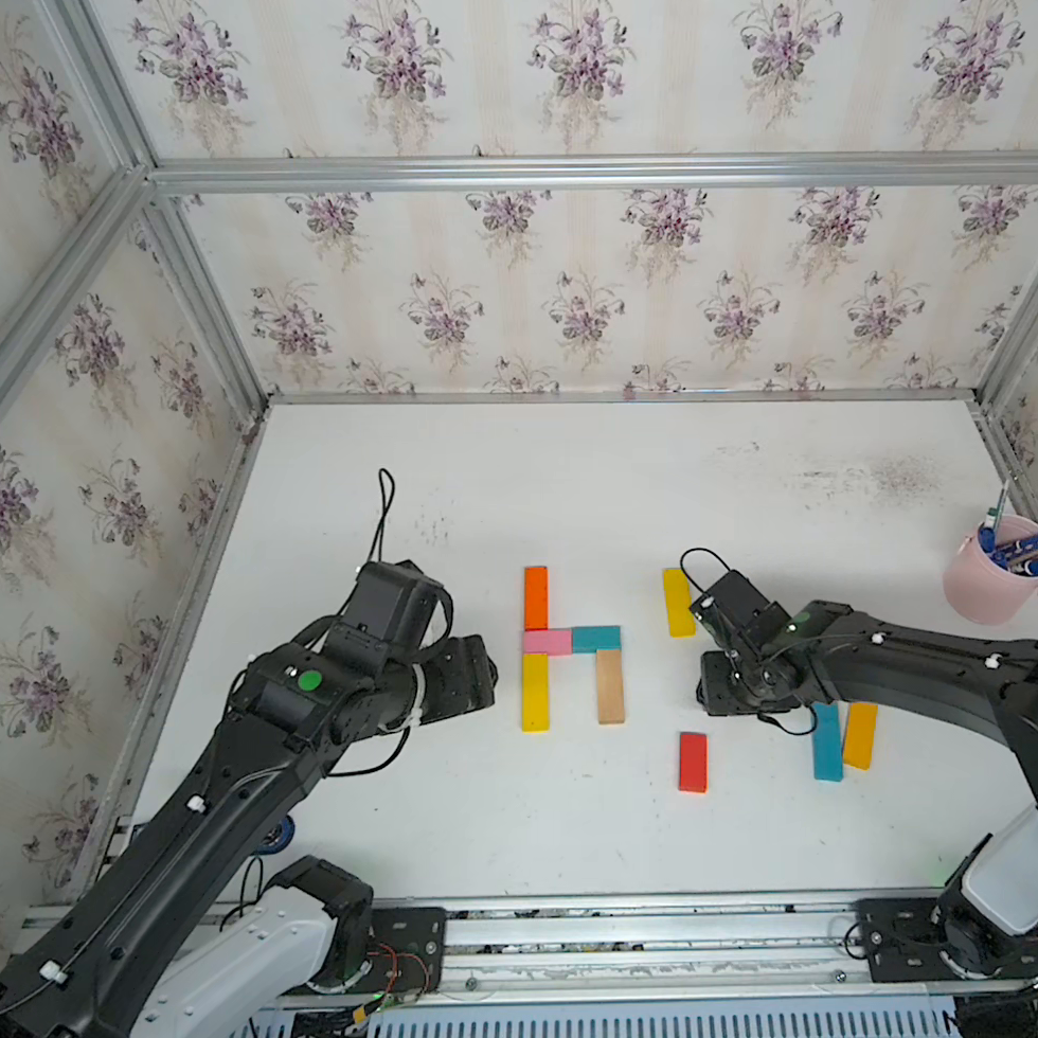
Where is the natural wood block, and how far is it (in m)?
(611, 673), 0.925 m
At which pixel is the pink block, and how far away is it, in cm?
(534, 639), 96.3 cm
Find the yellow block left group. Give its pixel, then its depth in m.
(536, 668), 0.933 m
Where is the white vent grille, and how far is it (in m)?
(248, 1033), 0.703 m
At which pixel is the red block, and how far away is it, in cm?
(692, 747), 86.9 cm
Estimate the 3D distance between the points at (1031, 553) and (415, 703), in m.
0.732
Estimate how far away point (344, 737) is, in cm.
52.3
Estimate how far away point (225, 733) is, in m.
0.494
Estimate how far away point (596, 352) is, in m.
1.211
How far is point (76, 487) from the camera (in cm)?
86.6
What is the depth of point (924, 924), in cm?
76.0
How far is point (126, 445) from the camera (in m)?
0.942
